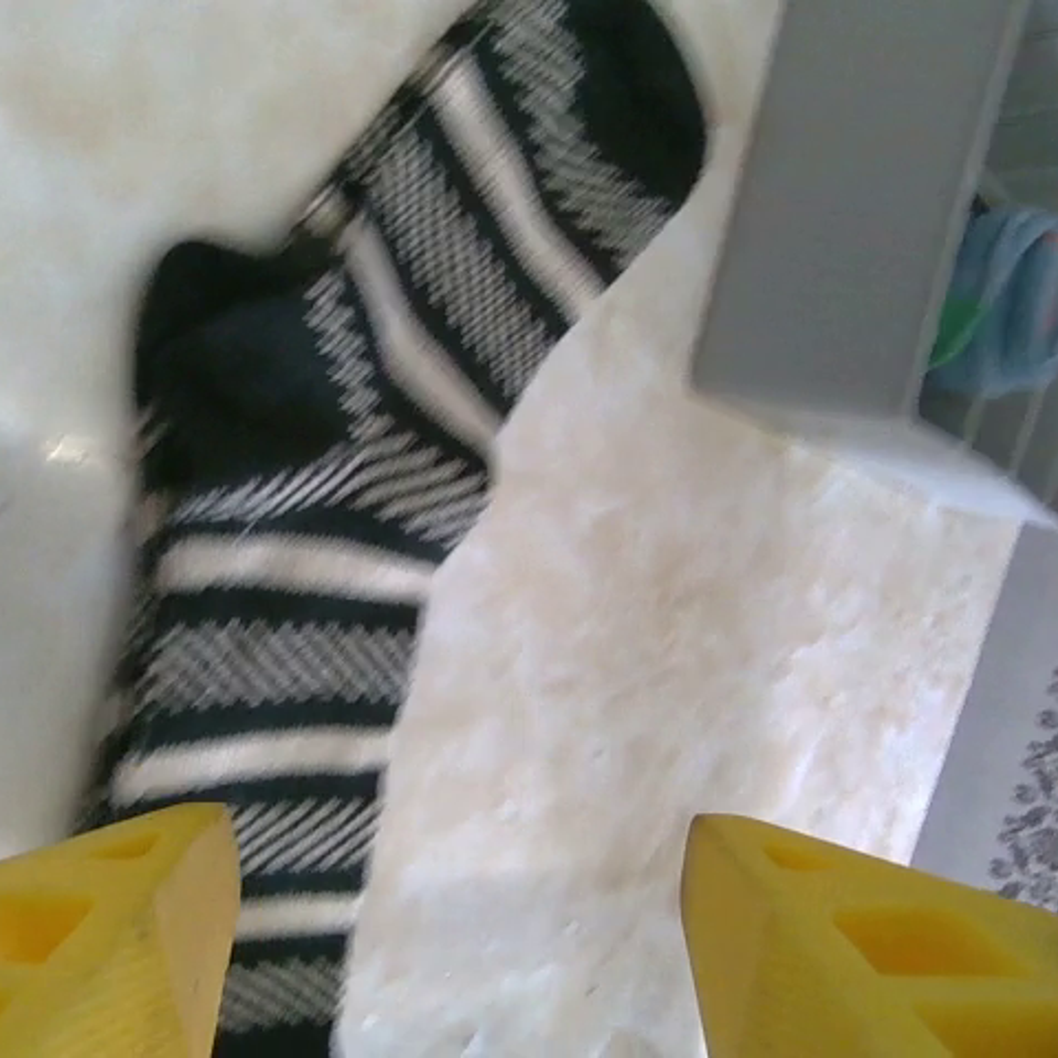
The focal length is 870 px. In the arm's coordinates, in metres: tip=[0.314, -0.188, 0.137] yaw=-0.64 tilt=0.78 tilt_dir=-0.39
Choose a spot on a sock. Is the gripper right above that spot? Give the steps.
Sock: pixel (340, 488)
Going straight down, the gripper lands at: (51, 581)
Gap right in the image ≈ 0.063 m
Gap up in the image ≈ 0.013 m
Image right, in the arm's axes = (cos(yaw), sin(yaw)) = (cos(-0.64), sin(-0.64)) = (0.802, -0.597)
Image up, in the arm's axes = (-sin(yaw), cos(yaw)) = (0.597, 0.802)
Move = gap right × image right + gap up × image up = 0.063 × (0.802, -0.597) + 0.013 × (0.597, 0.802) = (0.058, -0.027) m
Goal = tip + move = (0.314, -0.188) + (0.058, -0.027) = (0.372, -0.215) m
Distance to move = √(0.058² + (-0.027)²) = 0.064 m
Lined up (within 0.02 m)? 0.064 ≥ 0.02, so no
